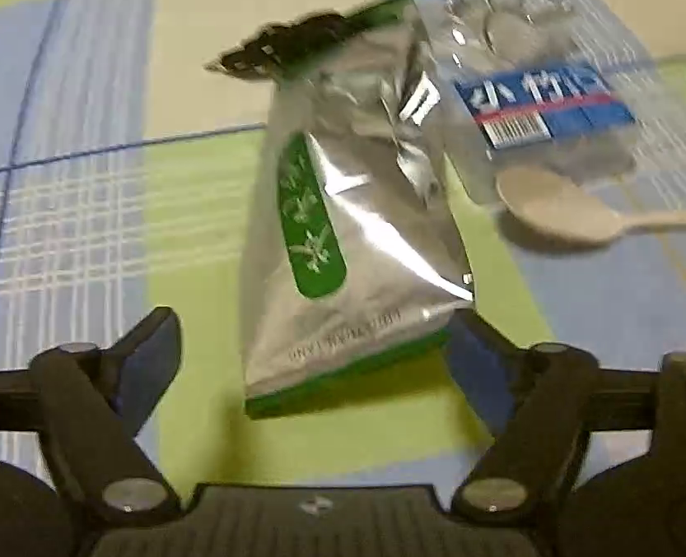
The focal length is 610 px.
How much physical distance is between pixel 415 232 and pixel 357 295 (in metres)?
0.027

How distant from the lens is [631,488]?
63 mm

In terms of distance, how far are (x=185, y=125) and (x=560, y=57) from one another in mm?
204

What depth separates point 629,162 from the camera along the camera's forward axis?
0.857 ft

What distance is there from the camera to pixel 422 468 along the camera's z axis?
19.4 centimetres

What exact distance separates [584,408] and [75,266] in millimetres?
214

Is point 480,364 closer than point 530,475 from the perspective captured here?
No

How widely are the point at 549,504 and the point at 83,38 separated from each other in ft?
1.175

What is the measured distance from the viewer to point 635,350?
0.214 m

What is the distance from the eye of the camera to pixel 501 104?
0.818ft

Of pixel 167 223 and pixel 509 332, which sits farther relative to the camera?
pixel 167 223

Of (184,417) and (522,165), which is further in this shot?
(522,165)

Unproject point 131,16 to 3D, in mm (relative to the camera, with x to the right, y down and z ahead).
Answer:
(-131, -159, 338)

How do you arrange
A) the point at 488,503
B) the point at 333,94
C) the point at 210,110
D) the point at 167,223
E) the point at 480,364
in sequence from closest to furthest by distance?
the point at 488,503 < the point at 480,364 < the point at 333,94 < the point at 167,223 < the point at 210,110

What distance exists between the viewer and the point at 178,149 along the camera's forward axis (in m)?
0.276

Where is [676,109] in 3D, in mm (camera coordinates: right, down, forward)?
(181, -83, 287)

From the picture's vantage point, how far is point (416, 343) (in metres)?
0.186

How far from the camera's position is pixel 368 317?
0.192 metres

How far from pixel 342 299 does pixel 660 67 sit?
247 mm

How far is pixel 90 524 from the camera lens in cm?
6.2

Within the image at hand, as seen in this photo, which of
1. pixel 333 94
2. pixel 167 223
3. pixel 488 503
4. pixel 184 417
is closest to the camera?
pixel 488 503

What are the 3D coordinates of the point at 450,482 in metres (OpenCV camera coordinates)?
(0.035, 0.067, 0.191)

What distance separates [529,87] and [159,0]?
0.239 m
